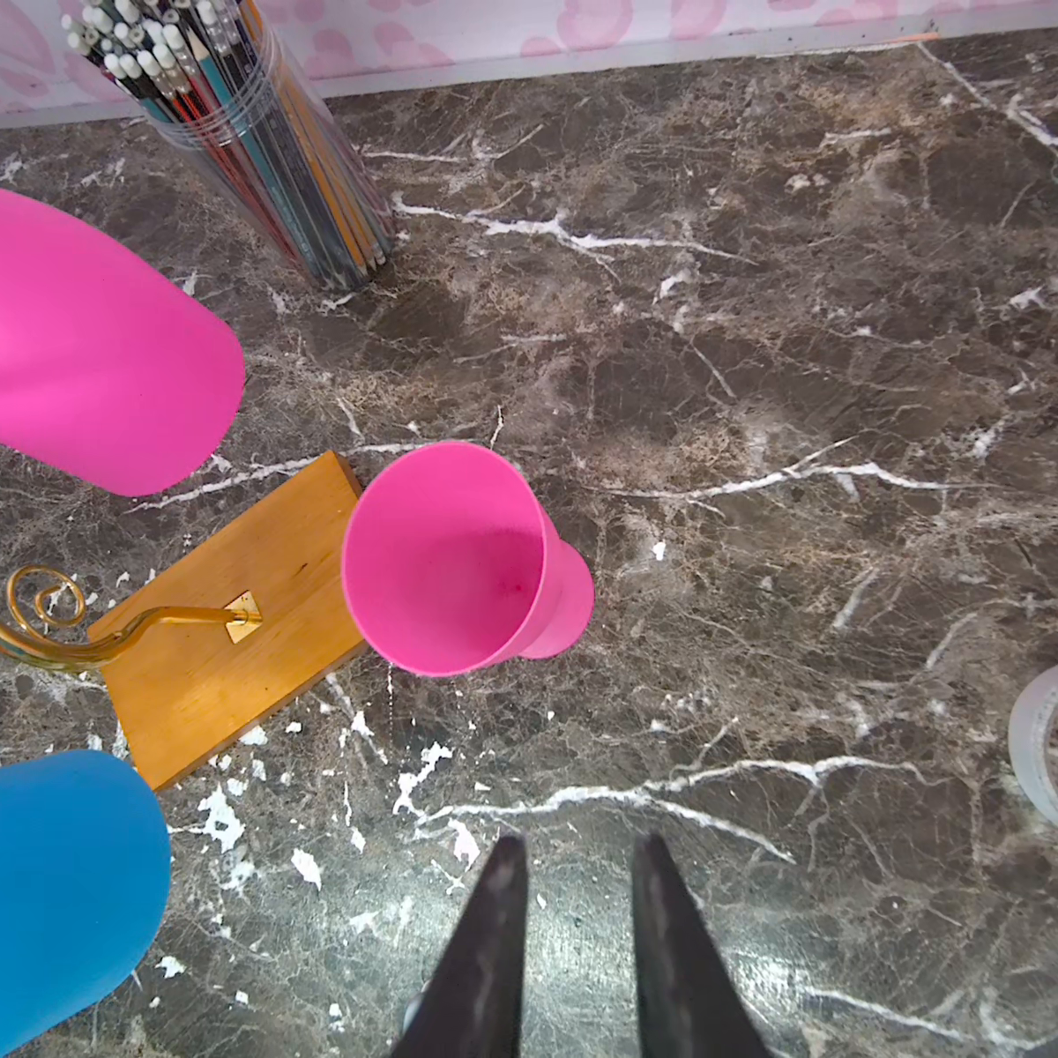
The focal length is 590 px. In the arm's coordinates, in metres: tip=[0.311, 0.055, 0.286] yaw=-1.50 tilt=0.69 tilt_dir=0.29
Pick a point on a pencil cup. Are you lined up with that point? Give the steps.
Pencil cup: at (265, 145)
Going straight down, the gripper lands at: (650, 715)
Gap right in the image ≈ -0.201 m
Gap up in the image ≈ 0.301 m
Image right, in the arm's axes = (cos(yaw), sin(yaw)) = (cos(-1.50), sin(-1.50)) = (0.071, -0.997)
Image up, in the arm's axes = (-sin(yaw), cos(yaw)) = (0.997, 0.071)
Move = gap right × image right + gap up × image up = -0.201 × (0.071, -0.997) + 0.301 × (0.997, 0.071) = (0.286, 0.222) m
Goal = tip + move = (0.311, 0.055) + (0.286, 0.222) = (0.597, 0.277) m
Distance to move = √(0.286² + 0.222²) = 0.362 m
Lined up (within 0.02 m)? 0.362 ≥ 0.02, so no
